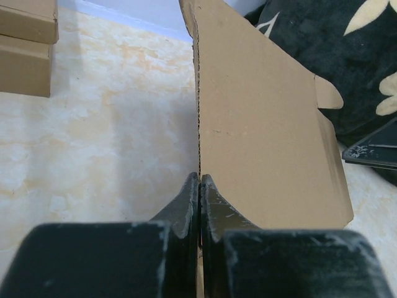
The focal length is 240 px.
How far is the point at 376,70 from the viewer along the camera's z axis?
46.7cm

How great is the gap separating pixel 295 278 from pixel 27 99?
35.5 cm

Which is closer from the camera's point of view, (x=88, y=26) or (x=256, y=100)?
(x=256, y=100)

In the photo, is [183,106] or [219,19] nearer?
[219,19]

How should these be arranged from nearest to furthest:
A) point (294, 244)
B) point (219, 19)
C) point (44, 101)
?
point (294, 244) → point (219, 19) → point (44, 101)

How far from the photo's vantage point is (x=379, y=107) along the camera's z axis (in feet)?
1.61

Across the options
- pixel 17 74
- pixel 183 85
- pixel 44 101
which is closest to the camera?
pixel 17 74

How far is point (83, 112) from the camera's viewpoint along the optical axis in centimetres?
32.0

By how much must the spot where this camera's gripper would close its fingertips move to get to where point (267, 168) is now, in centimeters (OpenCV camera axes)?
(6.6, 0.0, 9.8)

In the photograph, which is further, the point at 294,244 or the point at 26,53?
the point at 26,53

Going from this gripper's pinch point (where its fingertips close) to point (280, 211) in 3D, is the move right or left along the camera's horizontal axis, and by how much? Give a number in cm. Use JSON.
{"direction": "right", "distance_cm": 8.0}

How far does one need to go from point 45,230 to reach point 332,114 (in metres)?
0.61

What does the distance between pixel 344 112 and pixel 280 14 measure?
248 millimetres

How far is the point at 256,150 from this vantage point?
0.24 m

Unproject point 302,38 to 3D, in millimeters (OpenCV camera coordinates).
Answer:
(204, -223, 483)

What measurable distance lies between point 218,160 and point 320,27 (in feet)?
1.38

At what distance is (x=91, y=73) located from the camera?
0.37m

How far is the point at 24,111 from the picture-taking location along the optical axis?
0.28m

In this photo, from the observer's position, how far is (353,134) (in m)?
0.56

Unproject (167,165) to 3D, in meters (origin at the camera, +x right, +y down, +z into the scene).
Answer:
(-0.047, 0.022, 0.332)

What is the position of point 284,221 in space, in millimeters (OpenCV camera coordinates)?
(86, 75, 249)

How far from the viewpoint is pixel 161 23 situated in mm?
549

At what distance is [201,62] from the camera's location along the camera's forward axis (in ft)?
0.70

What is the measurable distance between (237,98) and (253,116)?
0.090 feet

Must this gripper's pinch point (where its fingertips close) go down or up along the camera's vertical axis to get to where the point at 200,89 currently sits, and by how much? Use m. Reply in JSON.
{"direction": "up", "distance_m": 0.070}

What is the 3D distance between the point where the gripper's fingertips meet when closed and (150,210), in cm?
15.6

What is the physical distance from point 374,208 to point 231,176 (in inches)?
18.60
